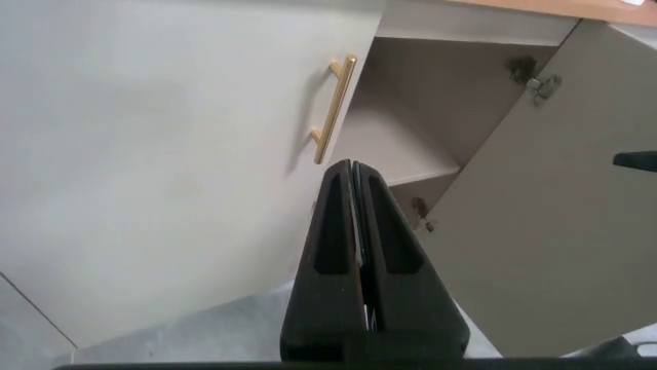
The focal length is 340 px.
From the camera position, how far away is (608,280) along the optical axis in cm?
56.2

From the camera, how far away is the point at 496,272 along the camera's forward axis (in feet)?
2.40

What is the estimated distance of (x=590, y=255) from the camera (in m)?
0.57

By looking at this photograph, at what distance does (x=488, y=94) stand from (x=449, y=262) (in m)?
0.40

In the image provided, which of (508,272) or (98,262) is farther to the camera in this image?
(508,272)

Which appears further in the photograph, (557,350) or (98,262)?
(557,350)

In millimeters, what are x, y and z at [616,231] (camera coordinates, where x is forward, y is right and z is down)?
(538, 467, 70)

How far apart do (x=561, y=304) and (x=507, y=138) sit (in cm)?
33.4

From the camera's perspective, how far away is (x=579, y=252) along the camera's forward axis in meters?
0.59

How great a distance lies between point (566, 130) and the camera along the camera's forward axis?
22.04 inches

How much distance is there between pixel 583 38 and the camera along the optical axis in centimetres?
51.5

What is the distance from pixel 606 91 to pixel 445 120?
0.31m

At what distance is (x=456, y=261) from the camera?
0.81 metres

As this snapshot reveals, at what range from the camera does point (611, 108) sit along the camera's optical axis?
0.51m

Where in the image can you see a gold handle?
(332, 111)

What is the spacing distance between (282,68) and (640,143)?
20.96 inches

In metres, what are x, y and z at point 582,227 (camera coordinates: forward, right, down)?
(0.575, 0.441, 0.067)
